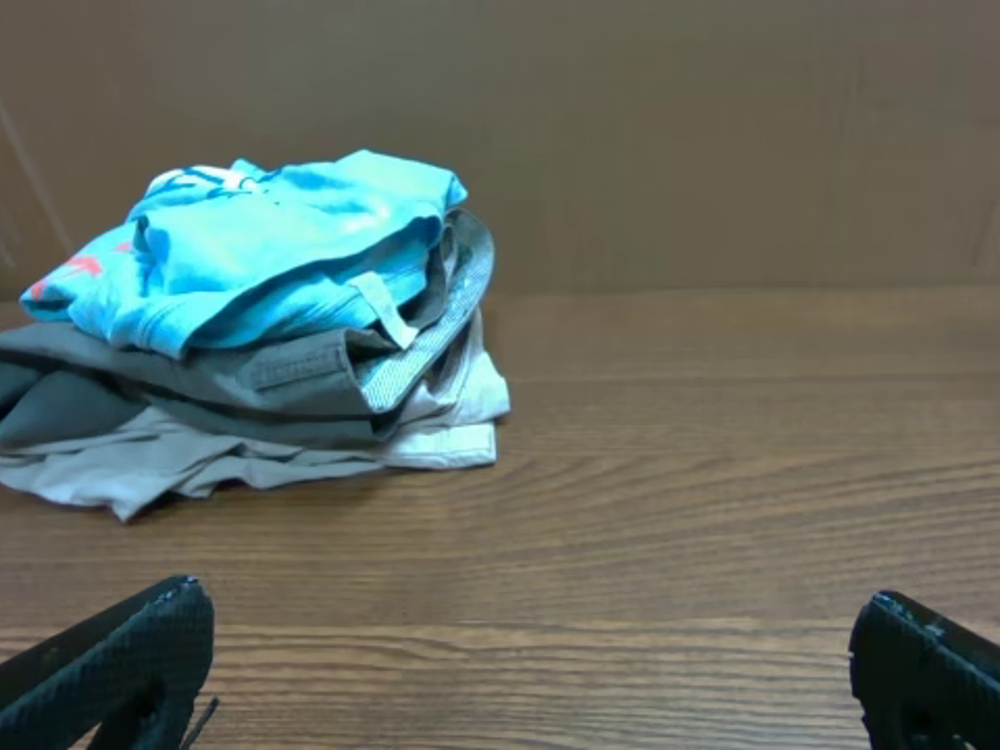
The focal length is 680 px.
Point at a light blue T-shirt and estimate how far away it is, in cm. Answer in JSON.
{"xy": [255, 257], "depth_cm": 34.1}
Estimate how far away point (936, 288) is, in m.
0.600
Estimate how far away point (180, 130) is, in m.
0.545
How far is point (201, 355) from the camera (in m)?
0.331
